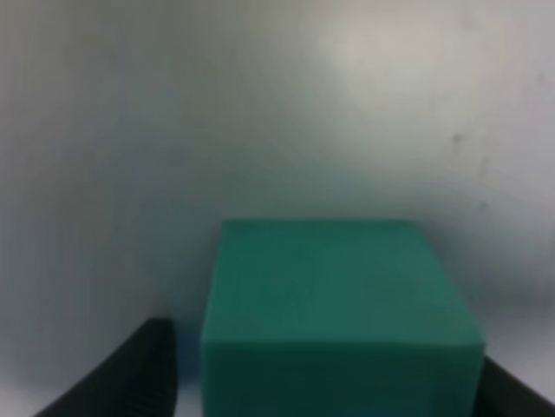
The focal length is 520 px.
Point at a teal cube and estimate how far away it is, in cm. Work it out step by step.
Position in the image: (338, 319)
Opposite edges: (205, 318), (472, 318)
Apparent size = 472 - 205 = 267 px
Actual size ≈ 4.0 cm
Distance from the camera = focal length * actual size / apparent size = 520 * 4.0 / 267 = 7.8 cm
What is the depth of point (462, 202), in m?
0.103
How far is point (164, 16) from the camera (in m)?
0.089
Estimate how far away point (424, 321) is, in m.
0.077
